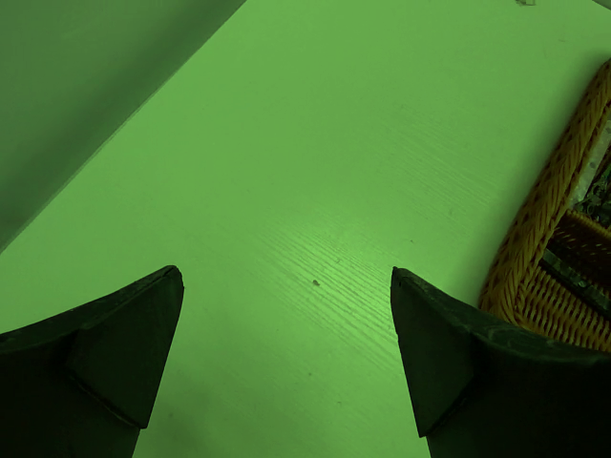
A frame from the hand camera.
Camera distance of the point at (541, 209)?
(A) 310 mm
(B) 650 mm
(A)
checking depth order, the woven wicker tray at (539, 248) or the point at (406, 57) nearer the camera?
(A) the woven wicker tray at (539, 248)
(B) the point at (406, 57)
(A)
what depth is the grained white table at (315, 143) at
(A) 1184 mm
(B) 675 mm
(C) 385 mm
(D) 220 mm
(C)
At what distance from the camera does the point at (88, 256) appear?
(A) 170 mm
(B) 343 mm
(B)
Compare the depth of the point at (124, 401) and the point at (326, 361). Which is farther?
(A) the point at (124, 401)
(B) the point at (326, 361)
(B)
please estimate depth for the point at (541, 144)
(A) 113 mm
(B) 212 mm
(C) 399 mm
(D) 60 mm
(C)
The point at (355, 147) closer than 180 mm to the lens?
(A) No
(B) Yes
(A)
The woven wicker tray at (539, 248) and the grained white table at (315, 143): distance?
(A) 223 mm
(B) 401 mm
(A)
